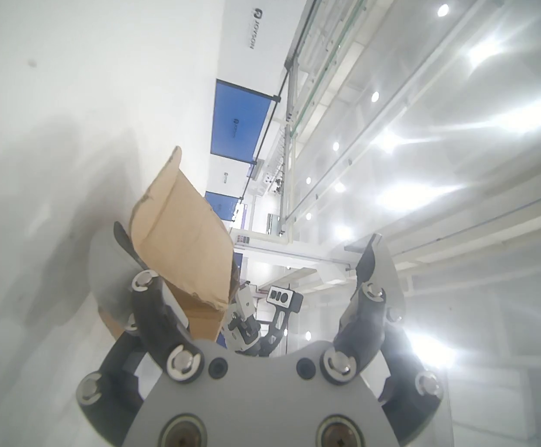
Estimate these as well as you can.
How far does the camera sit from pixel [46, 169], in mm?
68 millimeters
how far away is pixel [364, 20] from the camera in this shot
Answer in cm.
403 centimeters
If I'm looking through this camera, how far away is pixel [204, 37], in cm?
26 centimeters
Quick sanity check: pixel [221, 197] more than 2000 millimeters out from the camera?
yes
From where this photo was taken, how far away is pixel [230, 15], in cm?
209 centimeters
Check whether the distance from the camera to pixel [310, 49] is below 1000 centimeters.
yes
